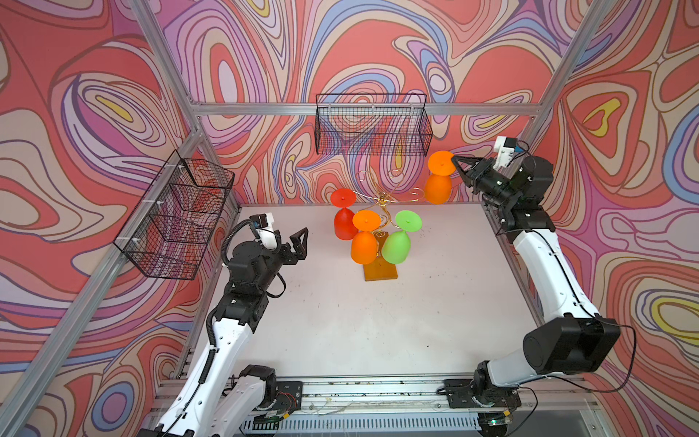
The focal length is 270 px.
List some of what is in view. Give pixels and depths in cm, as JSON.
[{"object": "red wine glass", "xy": [345, 198], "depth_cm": 78.6}]
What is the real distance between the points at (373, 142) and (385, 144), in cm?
4.7
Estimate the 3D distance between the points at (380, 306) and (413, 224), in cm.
34.5
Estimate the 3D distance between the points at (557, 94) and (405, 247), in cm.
72.9
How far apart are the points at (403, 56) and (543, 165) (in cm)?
56.1
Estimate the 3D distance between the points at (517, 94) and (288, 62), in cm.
78.0
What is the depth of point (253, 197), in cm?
125.0
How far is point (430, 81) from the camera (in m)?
0.898
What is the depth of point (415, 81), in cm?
89.3
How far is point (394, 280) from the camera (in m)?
0.987
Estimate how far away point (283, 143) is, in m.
1.051
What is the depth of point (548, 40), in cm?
80.7
